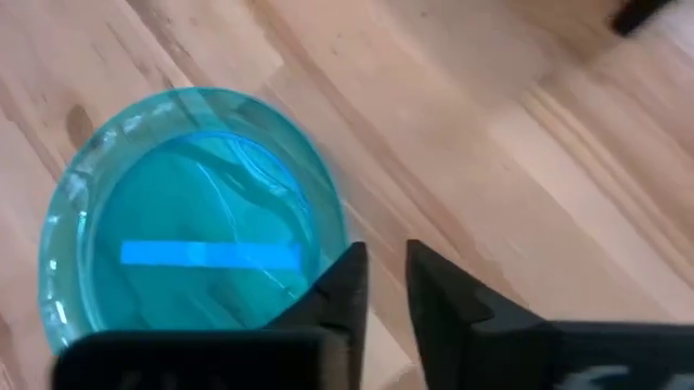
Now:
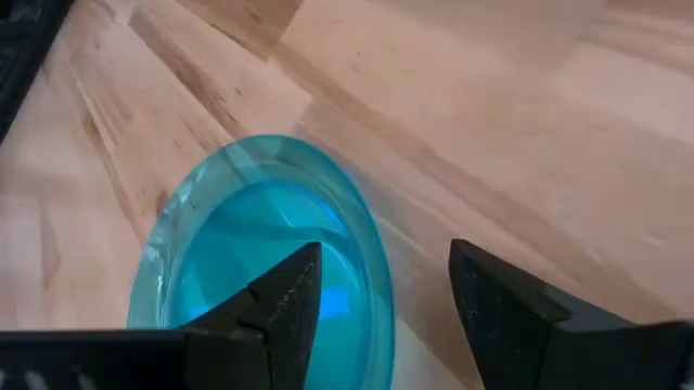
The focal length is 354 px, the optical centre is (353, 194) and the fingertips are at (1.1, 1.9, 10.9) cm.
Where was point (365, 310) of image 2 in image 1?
[314, 266]
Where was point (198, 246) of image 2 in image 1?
[135, 176]
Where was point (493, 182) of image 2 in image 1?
[430, 186]
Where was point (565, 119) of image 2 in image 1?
[490, 157]
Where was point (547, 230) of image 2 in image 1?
[458, 229]
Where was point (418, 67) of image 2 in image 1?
[391, 72]
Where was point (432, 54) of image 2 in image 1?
[405, 65]
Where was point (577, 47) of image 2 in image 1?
[511, 104]
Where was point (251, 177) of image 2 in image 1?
[205, 124]
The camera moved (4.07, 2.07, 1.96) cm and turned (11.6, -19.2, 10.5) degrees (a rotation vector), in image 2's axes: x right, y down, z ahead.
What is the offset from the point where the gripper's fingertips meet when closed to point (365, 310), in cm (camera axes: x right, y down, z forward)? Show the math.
Same point in image 1: (314, 266)
Lens distortion: small
Without the rotation = (314, 266) rotated by (-11.6, 19.2, -10.5) degrees = (458, 343)
Shift in x = 458 - 365 = 93 px
Pixels from centre = 458 - 353 = 105 px
Depth = (focal length × move right - pixels from centre × move ahead) / shift = (354 × 4.07 - 105 × 1.96) / 93 = (1440.78 - 205.8) / 93 = 1234.98 / 93 = 13.3 cm
Right of the camera = (x - centre x) × depth / focal length = (365 - 353) × 13.3 / 354 = 0.5 cm
Down from the camera = (y - centre y) × depth / focal length = (310 - 194) × 13.3 / 354 = 4.4 cm
From the fingertips = (right, down, depth) - fingertips = (0.5, 4.4, 13.3) - (1.1, 1.9, 10.9) = (-0.6, 2.5, 2.4) cm
Between the fingers? no
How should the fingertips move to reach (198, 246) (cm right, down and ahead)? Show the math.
Same point in image 1: (135, 176)
Lens distortion: small
Without the rotation = (135, 176) rotated by (-11.6, 19.2, -10.5) degrees = (279, 272)
Shift in x = 279 - 198 = 81 px
Pixels from centre = 279 - 353 = -74 px
Depth = (focal length × move right - pixels from centre × move ahead) / shift = (354 × 4.07 - (-74) × 1.96) / 81 = (1440.78 - (-145.04)) / 81 = 1585.82 / 81 = 19.6 cm
Right of the camera = (x - centre x) × depth / focal length = (198 - 353) × 19.6 / 354 = -8.6 cm
Down from the camera = (y - centre y) × depth / focal length = (246 - 194) × 19.6 / 354 = 2.9 cm
From the fingertips = (right, down, depth) - fingertips = (-8.6, 2.9, 19.6) - (1.1, 1.9, 10.9) = (-9.7, 1.0, 8.7) cm
Between the fingers? no
